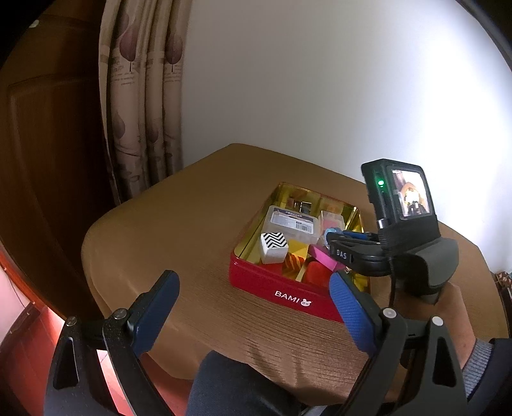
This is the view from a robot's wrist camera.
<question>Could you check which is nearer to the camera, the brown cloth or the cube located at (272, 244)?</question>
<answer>cube</answer>
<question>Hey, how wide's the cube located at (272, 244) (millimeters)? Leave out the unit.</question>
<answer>38</answer>
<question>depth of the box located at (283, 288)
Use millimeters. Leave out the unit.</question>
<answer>217</answer>
